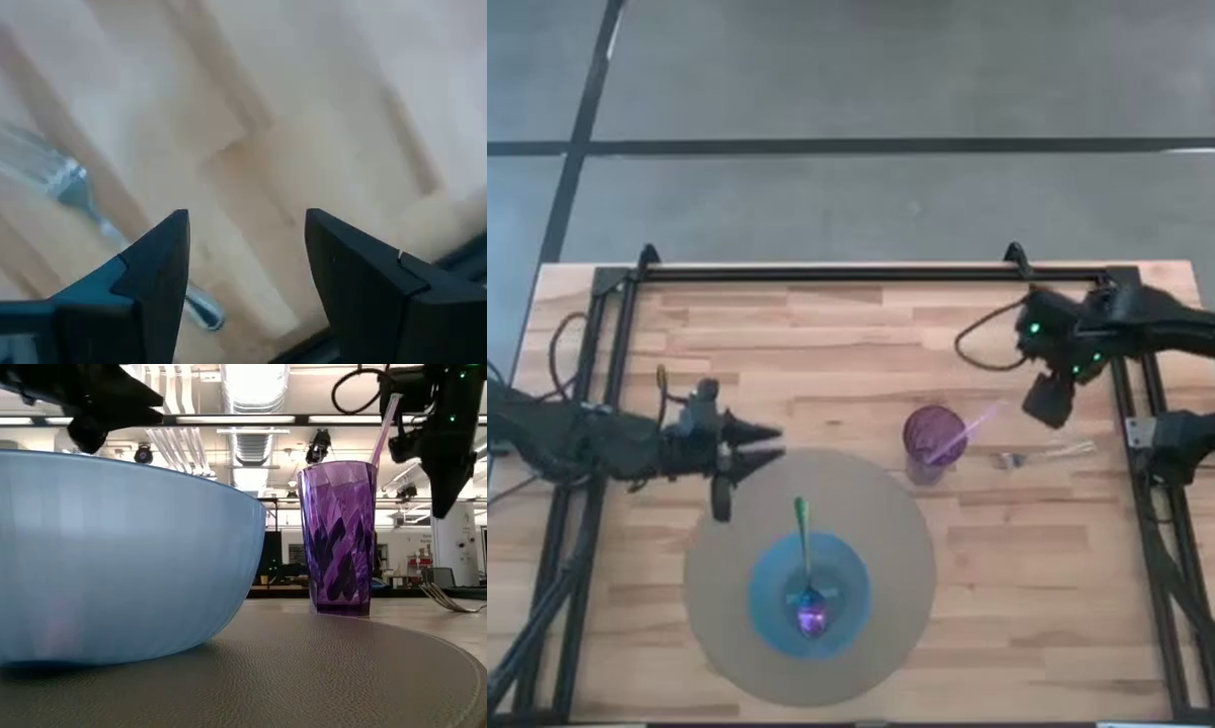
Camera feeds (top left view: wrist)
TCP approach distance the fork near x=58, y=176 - 10.2 centimeters
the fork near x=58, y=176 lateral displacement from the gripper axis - Left 11.1 centimeters
